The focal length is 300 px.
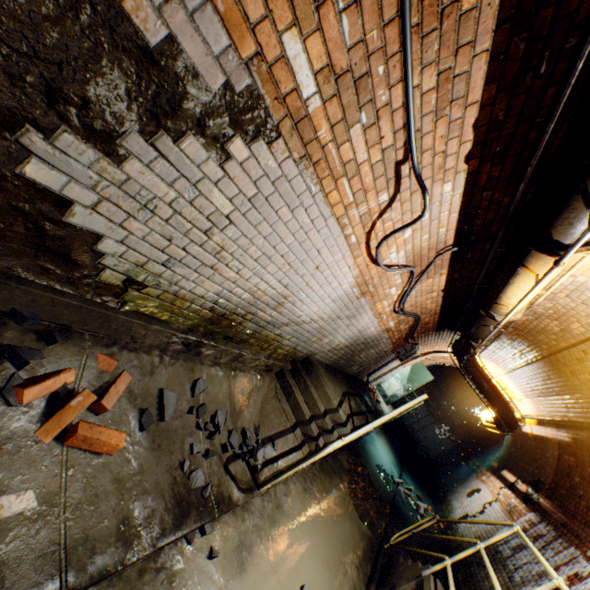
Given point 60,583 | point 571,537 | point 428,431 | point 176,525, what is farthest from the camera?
point 428,431

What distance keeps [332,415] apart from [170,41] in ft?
15.1

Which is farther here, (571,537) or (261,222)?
(571,537)

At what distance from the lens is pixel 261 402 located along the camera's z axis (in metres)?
4.04

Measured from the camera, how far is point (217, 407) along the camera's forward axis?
10.4 feet

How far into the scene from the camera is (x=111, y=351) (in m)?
2.13

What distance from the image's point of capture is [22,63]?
101 centimetres

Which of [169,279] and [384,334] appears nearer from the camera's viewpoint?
[169,279]

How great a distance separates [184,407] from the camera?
8.98 ft

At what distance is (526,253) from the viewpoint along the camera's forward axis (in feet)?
8.40

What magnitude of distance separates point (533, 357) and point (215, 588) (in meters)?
7.63

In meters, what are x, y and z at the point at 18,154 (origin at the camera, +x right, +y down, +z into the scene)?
(-1.13, -0.57, 1.20)

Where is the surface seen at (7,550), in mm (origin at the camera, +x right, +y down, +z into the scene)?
(-1330, 1185, 1366)

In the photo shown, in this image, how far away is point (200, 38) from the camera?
3.77 feet

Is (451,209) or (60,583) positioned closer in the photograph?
(60,583)

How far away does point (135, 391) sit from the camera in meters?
2.29

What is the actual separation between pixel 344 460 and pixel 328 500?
76.4 inches

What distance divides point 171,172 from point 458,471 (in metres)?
17.0

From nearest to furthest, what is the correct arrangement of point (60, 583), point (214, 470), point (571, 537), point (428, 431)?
1. point (60, 583)
2. point (214, 470)
3. point (571, 537)
4. point (428, 431)

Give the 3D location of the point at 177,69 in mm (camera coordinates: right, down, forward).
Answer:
(-482, -924, 1209)

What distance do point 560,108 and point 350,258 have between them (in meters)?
1.83

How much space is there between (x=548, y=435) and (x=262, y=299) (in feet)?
31.2

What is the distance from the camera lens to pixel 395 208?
2.63 m
